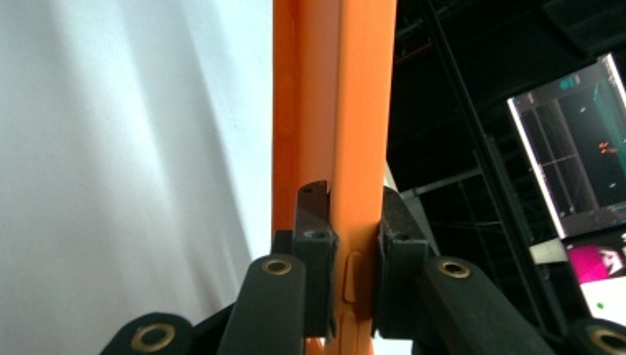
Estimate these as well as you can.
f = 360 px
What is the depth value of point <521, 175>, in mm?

1476 millimetres.

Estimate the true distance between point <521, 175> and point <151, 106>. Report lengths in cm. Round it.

approx 161 centimetres

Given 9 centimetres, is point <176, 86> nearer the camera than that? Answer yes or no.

No

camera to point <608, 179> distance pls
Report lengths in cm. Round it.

About 132 centimetres.

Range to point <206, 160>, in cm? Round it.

The depth is 19 centimetres.

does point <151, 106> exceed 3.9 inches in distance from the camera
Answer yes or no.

Yes

